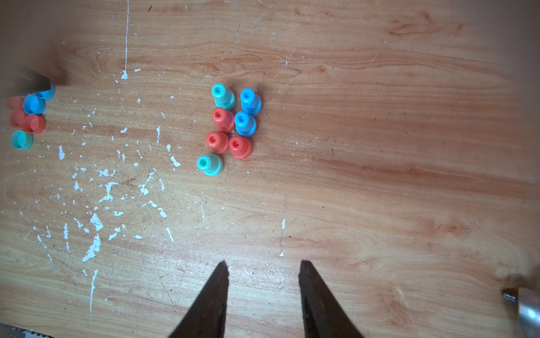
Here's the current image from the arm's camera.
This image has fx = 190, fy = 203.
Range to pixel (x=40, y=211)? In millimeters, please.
Looks like 270 mm.
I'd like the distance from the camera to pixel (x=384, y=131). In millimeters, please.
Maybe 232 mm.
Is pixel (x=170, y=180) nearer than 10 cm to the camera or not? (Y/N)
N
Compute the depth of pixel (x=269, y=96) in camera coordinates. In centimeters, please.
That's 25.0 cm.
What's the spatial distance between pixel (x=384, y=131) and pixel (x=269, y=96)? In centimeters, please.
Around 15.0 cm.
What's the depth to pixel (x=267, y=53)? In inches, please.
About 10.1 in.
